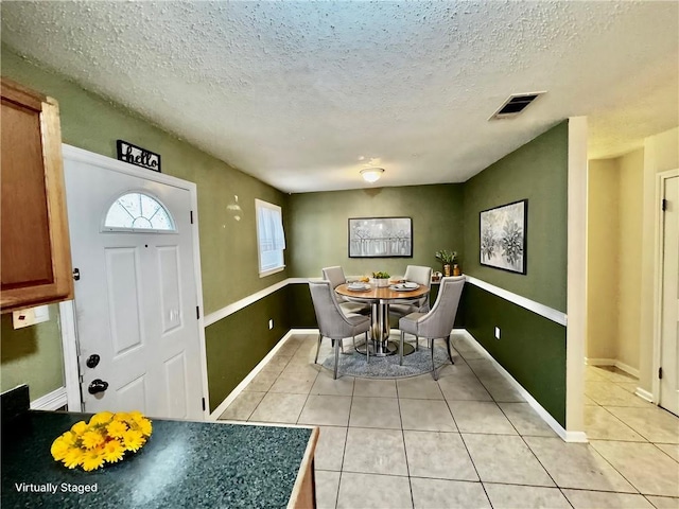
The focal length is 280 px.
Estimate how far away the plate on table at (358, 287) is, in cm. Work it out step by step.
Edge pixels: (347, 286), (370, 287)
True size ≈ 30.4 cm
Apparent size = √((370 - 347)² + (287 - 286)²) = 23 px
Distance from the camera = focal length × true size / apparent size = 280 × 30.4 / 23 = 370.1 cm
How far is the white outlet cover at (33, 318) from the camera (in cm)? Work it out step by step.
Edge pixels: (12, 320), (49, 313)
True size ≈ 15.0 cm
Apparent size = √((49 - 12)² + (320 - 313)²) = 38 px
Distance from the camera = focal length × true size / apparent size = 280 × 15.0 / 38 = 110.5 cm
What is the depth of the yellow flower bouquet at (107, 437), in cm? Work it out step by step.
Edge pixels: (56, 462), (148, 418)
True size ≈ 31.5 cm
Apparent size = √((148 - 56)² + (462 - 418)²) = 102 px
Distance from the camera = focal length × true size / apparent size = 280 × 31.5 / 102 = 86.5 cm
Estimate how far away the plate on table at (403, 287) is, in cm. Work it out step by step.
Edge pixels: (390, 286), (419, 286)
True size ≈ 37.5 cm
Apparent size = 419 - 390 = 29 px
Distance from the camera = focal length × true size / apparent size = 280 × 37.5 / 29 = 362.1 cm
